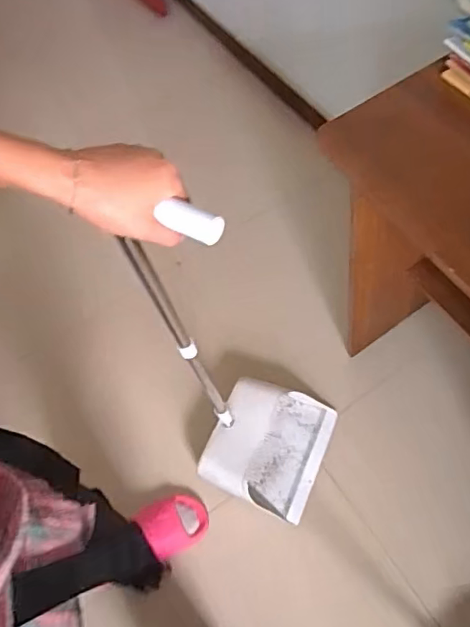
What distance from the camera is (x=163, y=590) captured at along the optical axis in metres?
1.129

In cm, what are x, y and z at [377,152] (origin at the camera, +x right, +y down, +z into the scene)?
(18.6, -20.9, 64.7)

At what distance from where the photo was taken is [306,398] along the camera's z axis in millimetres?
1208

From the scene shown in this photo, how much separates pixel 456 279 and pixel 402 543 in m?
0.696

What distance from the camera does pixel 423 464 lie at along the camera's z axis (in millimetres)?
1071

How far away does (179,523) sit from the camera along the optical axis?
3.729 ft

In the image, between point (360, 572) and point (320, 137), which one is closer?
point (320, 137)

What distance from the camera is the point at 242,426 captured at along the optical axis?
1.122 metres

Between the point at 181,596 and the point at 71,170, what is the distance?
989 mm

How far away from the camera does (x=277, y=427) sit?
1195 mm

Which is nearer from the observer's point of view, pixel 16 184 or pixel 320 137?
pixel 16 184

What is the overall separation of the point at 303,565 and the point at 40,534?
2.575 ft

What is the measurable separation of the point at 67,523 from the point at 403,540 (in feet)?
2.548

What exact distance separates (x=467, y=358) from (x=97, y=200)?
3.027ft

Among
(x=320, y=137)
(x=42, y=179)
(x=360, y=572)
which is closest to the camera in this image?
(x=42, y=179)

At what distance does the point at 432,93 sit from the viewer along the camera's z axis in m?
0.663

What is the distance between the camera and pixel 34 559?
0.440 metres

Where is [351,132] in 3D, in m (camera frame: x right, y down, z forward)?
(0.157, -0.238, 0.660)

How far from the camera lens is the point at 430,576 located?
3.251 feet

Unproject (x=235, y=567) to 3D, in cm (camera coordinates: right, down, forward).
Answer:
(1.3, 51.2, 112.8)

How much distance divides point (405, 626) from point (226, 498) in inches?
16.78

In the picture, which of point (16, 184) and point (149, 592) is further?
point (149, 592)

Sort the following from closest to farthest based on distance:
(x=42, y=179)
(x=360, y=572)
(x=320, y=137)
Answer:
(x=42, y=179)
(x=320, y=137)
(x=360, y=572)
